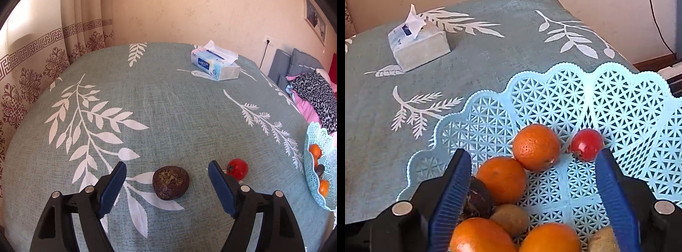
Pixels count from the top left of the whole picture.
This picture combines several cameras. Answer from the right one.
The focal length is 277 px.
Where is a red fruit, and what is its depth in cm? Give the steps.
Position in the image: (586, 143)
Opposite edges: (576, 158), (597, 131)
Size in the image = √((597 − 576)² + (158 − 131)²) = 34 px
Physical size ≈ 2.7 cm
Depth = focal length × physical size / size in the image = 277 × 2.7 / 34 = 22.0 cm
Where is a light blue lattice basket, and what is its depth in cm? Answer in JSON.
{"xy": [668, 151], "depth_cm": 18.0}
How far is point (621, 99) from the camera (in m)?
0.224
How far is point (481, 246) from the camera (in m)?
0.135
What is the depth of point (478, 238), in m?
0.138
